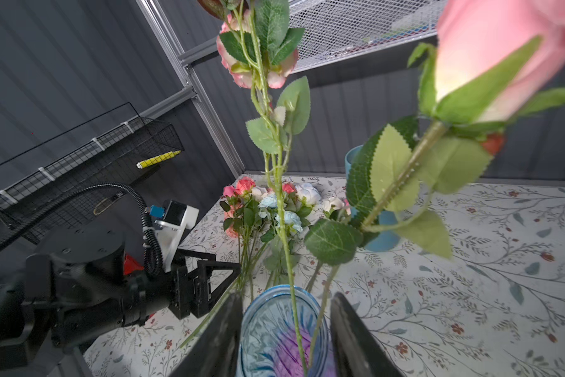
Input: Sharing only one half of the picture, left or right, which half would mostly show the green stem at (436,130)?
Output: right
Input: If the camera's view of one object were obstructed by the other after lining them up, which would be getting obstructed, the green stem at (436,130) or the vase at (386,244)?
Output: the vase
Input: Using a heat-style depth colormap where near is light and far is dark, would the vase at (386,244) or the green stem at (436,130) be the darker patch? Answer the vase at (386,244) or the green stem at (436,130).
Output: the vase
